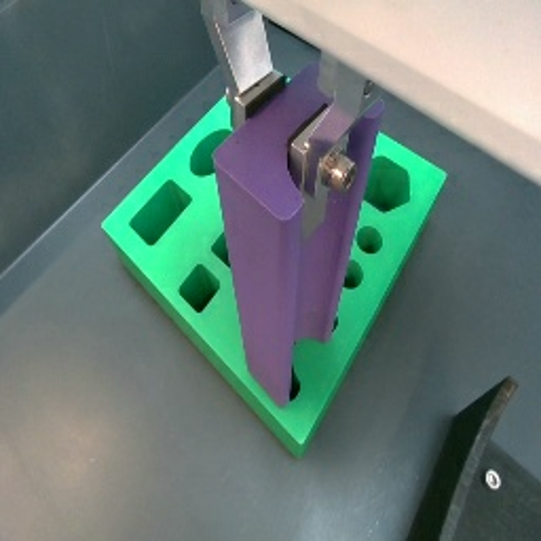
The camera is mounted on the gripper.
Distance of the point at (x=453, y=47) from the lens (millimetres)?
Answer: Roughly 62 millimetres
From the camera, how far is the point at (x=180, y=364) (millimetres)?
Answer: Roughly 296 millimetres
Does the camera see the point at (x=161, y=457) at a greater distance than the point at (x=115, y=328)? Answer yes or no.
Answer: No
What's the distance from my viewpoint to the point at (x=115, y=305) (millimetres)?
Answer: Roughly 324 millimetres
